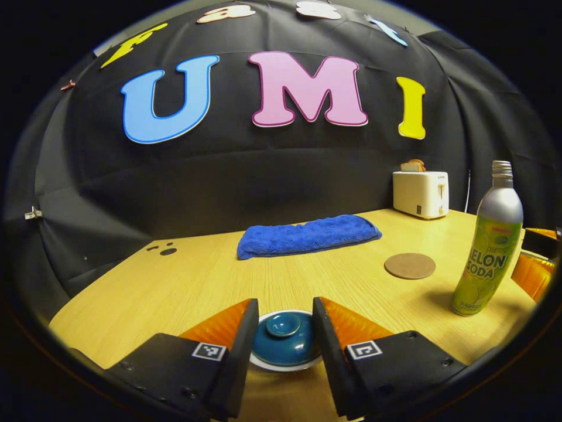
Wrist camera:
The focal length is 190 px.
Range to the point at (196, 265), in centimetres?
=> 39.3 cm.
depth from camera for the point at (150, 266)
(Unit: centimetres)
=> 38.6 cm.
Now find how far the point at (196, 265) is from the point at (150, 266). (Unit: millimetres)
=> 149 mm.
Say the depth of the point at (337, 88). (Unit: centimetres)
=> 45.4 cm.
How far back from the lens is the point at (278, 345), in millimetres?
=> 94 mm.
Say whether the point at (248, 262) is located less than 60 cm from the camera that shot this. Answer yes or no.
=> Yes.
